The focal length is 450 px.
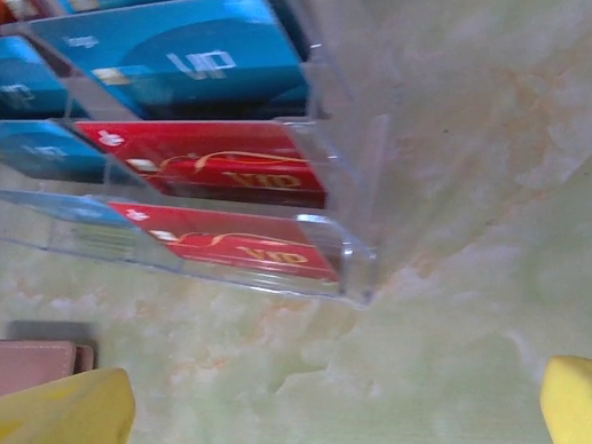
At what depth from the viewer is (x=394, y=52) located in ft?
0.628

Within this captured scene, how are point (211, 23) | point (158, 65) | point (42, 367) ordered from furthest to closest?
point (42, 367) > point (158, 65) > point (211, 23)

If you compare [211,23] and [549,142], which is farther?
[549,142]

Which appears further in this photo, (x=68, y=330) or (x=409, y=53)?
(x=68, y=330)

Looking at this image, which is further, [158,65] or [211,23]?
[158,65]

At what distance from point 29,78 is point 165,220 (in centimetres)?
7.1

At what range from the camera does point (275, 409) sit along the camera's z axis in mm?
196

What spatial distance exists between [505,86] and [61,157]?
0.621 feet

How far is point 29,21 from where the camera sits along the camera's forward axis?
14.9 centimetres

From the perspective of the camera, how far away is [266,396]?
0.651ft

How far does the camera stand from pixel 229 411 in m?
0.206

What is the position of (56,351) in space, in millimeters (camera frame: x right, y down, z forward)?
(-122, 66, 237)

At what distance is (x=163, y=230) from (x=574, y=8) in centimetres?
18.3

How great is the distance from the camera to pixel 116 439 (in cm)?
9.2

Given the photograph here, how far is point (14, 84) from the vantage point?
0.175 m

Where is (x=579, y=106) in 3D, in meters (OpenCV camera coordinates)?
(0.105, -0.043, 0.156)

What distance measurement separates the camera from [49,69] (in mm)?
159

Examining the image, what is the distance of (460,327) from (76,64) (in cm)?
16.6

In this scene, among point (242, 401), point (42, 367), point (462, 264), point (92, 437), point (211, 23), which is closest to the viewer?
point (92, 437)

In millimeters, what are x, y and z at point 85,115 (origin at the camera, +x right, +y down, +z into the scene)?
(-78, -40, 169)

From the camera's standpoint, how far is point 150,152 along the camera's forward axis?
0.530ft

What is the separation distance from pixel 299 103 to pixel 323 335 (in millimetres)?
100
